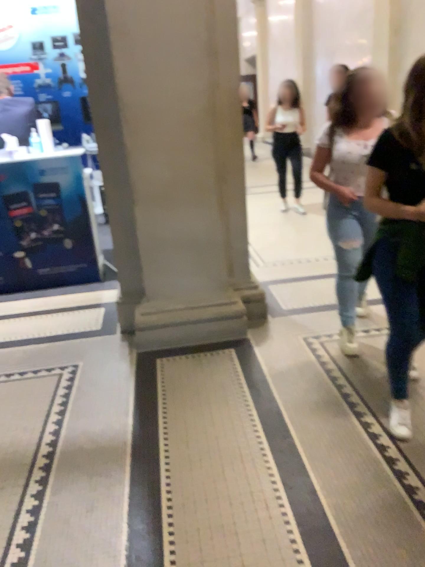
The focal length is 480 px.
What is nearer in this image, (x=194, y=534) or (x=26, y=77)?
(x=194, y=534)

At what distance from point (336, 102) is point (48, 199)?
2467mm

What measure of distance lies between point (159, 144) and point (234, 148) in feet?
1.59

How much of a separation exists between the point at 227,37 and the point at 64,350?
218 cm

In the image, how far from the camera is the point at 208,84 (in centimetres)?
266

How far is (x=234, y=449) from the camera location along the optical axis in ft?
6.89

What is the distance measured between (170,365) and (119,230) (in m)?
0.92

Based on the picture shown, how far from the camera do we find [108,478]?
6.55 ft

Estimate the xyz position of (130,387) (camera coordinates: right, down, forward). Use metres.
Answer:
(-0.46, 0.58, 2.64)

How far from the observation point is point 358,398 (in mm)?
2361

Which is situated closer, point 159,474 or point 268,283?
point 159,474

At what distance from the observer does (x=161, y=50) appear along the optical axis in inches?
99.6

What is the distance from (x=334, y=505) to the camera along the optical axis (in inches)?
70.0

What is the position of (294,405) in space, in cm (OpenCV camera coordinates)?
(40, 61, 237)

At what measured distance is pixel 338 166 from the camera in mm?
2658

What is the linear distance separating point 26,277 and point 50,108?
1.45 m

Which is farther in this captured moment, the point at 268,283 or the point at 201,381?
the point at 268,283

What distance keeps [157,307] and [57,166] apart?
170cm

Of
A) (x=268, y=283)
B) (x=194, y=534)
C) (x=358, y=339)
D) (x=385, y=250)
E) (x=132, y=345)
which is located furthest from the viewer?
(x=268, y=283)

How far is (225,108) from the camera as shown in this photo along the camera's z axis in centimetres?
283

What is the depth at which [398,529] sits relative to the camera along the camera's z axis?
1.67 meters

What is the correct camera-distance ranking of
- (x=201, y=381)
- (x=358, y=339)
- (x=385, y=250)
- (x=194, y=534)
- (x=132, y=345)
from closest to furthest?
1. (x=194, y=534)
2. (x=385, y=250)
3. (x=201, y=381)
4. (x=358, y=339)
5. (x=132, y=345)

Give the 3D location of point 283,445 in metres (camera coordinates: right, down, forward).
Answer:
(0.31, 0.72, 2.10)
